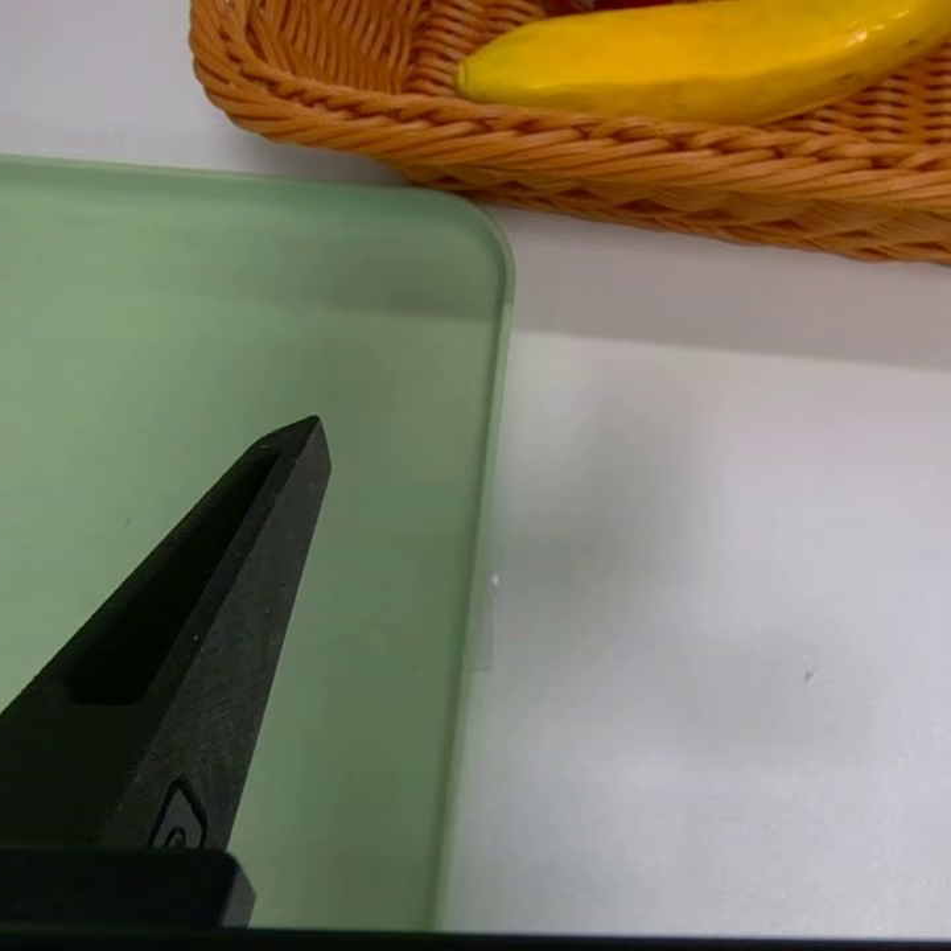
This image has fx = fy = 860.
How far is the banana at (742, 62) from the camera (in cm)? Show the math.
Physical size ≈ 14.8 cm
Edge pixels: (464, 62), (909, 62)
Apparent size = 909 - 464 = 445 px
Depth = focal length × physical size / apparent size = 860 × 14.8 / 445 = 28.6 cm
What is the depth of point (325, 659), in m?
0.264
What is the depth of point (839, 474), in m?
0.284
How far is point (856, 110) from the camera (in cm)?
30.8
